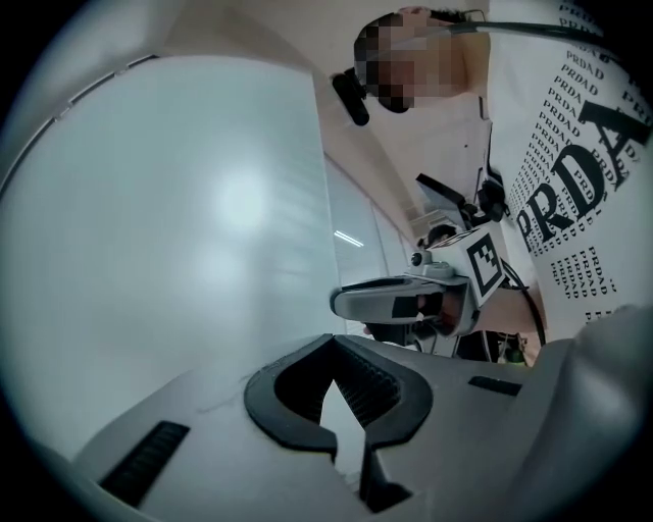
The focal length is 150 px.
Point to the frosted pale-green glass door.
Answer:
(184, 235)

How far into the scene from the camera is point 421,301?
0.118 m
